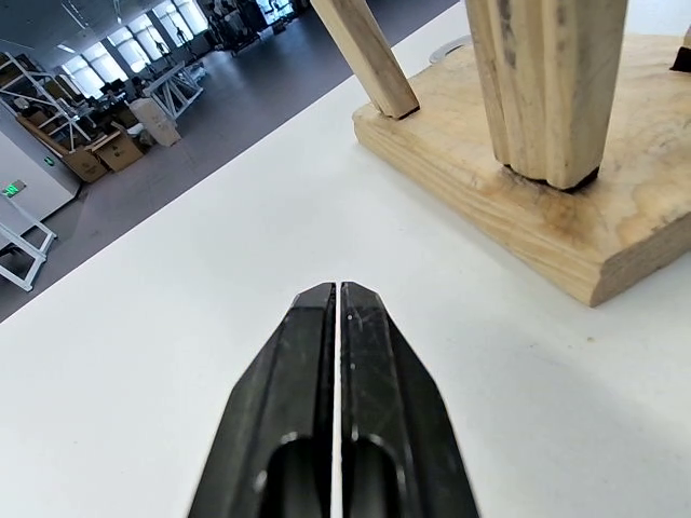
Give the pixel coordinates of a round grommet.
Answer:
[450,48]

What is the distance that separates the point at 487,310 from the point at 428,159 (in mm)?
108

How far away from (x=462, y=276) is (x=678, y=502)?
106 millimetres

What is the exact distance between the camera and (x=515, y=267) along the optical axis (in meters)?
0.158

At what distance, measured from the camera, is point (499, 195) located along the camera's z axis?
6.21 inches

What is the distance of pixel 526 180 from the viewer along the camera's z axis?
0.156 m

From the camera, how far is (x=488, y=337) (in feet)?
0.467

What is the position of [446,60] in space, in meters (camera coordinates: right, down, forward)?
(0.095, -0.202, 0.308)

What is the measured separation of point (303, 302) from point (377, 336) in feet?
0.068

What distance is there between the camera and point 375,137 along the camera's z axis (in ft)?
0.901

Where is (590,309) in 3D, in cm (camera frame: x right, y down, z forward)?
(10.0, 1.4, 13.4)

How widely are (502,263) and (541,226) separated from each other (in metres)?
0.029

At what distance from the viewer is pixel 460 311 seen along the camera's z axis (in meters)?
0.154

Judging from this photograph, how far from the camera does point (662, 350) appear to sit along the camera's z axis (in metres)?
0.117

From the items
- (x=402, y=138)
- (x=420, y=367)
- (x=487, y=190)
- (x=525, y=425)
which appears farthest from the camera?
(x=402, y=138)

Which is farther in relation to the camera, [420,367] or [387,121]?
[387,121]

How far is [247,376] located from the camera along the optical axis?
0.063 metres

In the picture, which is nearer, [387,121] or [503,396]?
[503,396]
